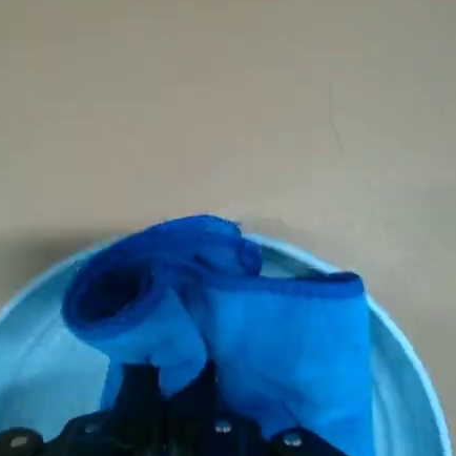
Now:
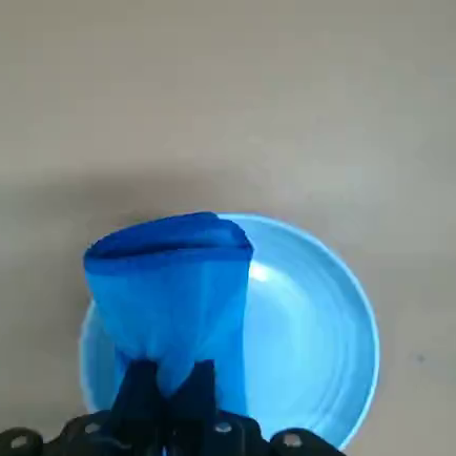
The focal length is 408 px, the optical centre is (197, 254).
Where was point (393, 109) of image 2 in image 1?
[438, 78]
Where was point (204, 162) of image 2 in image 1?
[155, 154]
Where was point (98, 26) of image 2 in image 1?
out of view
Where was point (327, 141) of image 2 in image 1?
[341, 123]
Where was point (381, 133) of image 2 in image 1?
[423, 113]
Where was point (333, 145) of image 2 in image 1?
[351, 129]
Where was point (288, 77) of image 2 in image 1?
[280, 31]
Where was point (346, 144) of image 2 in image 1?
[370, 128]
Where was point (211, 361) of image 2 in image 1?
moved
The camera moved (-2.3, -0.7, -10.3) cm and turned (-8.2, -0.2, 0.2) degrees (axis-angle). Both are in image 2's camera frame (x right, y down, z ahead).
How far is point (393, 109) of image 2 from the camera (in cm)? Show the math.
Match in image 1: (438, 78)
Lens distortion: small
Corrected for the turn = (438, 78) rotated by (8.2, 0.2, -0.2) degrees = (458, 2)
Shift in y = 2 - 109 = -107 px
Pixels from centre = 2 - 254 = -252 px
Depth = (focal length * move down - pixels from centre * move ahead) / shift = (408 * (-0.7) - (-252) * (-10.3)) / (-107) = (-285.6 - 2595.6) / (-107) = -2881.2 / (-107) = 26.9 cm
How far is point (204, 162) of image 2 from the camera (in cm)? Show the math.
Match in image 1: (155, 154)
Lens distortion: small
Corrected for the turn = (155, 154) rotated by (8.2, 0.2, -0.2) degrees = (154, 90)
Shift in y = 90 - 162 = -72 px
Pixels from centre = 90 - 254 = -164 px
Depth = (focal length * move down - pixels from centre * move ahead) / shift = (408 * (-0.7) - (-164) * (-10.3)) / (-72) = (-285.6 - 1689.2) / (-72) = -1974.8 / (-72) = 27.4 cm
